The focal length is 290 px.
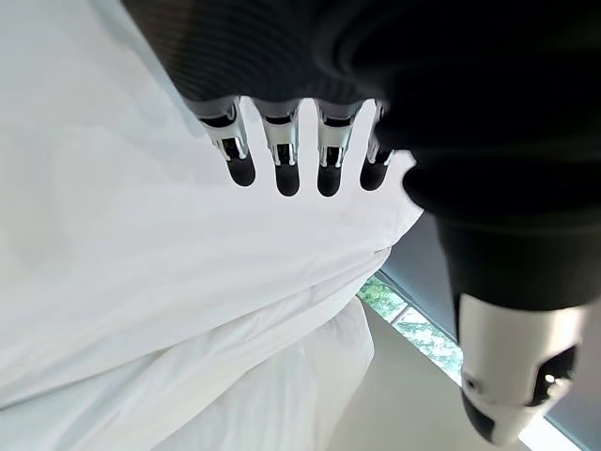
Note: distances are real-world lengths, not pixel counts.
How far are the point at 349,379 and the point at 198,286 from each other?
27.05 inches

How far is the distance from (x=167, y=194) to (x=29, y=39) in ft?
0.32

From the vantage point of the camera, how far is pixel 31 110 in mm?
123

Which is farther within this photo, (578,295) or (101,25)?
(101,25)

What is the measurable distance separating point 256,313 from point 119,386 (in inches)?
7.96

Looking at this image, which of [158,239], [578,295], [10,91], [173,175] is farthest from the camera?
[158,239]

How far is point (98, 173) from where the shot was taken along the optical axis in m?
0.16

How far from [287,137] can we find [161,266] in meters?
0.16

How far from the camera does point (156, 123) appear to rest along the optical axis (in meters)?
0.16

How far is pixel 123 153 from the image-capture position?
0.521 feet

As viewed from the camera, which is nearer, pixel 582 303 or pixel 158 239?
pixel 582 303

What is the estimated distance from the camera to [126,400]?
0.956 feet

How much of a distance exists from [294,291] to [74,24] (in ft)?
1.31

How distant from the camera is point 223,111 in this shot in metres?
0.10

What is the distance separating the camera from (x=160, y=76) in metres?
0.15

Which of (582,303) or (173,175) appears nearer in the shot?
(582,303)

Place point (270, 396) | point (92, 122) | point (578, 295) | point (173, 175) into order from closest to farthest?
point (578, 295) → point (92, 122) → point (173, 175) → point (270, 396)

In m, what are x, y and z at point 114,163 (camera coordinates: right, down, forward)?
(-0.104, -0.042, 0.159)

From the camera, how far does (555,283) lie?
0.06 meters

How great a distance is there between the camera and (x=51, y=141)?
0.13m

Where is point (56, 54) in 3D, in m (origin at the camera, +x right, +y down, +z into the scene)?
(-0.100, -0.075, 0.117)

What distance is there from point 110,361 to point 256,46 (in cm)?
28.2

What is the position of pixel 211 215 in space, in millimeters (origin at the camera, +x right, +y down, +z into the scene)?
(-77, -21, 238)
